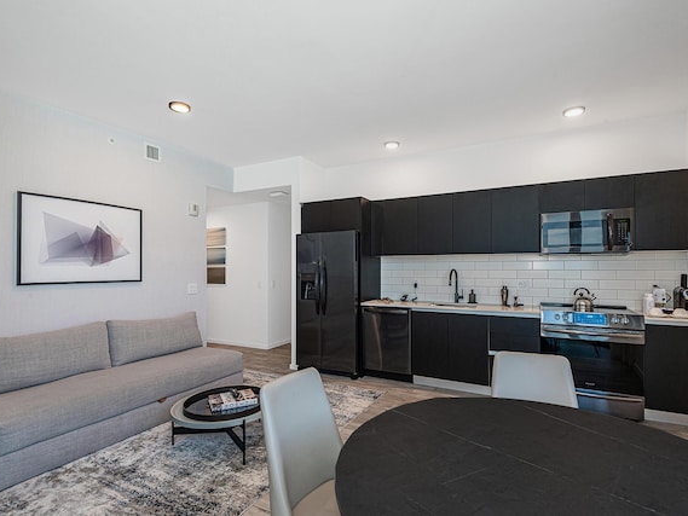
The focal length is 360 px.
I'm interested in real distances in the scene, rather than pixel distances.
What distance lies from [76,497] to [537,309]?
13.0ft

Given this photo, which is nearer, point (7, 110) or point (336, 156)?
point (7, 110)

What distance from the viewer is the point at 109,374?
9.83ft

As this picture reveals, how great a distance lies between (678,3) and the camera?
194 cm

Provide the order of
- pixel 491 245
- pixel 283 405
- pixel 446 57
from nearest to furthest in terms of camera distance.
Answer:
1. pixel 283 405
2. pixel 446 57
3. pixel 491 245

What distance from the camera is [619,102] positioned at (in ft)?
10.3

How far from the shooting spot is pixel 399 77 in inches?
108

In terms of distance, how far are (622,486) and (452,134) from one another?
3599 millimetres

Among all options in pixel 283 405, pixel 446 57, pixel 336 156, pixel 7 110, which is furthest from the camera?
pixel 336 156

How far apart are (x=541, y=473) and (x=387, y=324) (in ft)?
10.5

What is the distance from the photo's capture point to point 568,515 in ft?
2.78

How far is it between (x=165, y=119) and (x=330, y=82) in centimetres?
175

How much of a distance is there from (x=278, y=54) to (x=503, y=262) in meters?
3.23

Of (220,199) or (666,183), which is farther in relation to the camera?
(220,199)

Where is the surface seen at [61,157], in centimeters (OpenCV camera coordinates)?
(-256, -91, 328)

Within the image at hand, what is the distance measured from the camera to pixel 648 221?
127 inches

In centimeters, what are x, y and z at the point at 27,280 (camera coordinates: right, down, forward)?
(-261, 19, 299)

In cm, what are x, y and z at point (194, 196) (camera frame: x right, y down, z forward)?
(-189, -78, 453)

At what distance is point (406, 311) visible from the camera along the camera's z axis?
413cm

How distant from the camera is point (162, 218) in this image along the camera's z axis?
4.15 meters

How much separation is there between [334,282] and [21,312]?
2.93 meters

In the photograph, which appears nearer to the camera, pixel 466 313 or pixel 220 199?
pixel 466 313

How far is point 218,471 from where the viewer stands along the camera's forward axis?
93.7 inches
